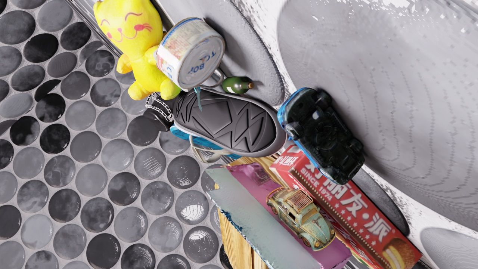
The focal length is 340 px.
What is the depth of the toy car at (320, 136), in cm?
36.1
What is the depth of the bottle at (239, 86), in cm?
50.4
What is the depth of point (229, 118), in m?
0.575
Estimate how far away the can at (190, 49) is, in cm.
44.1
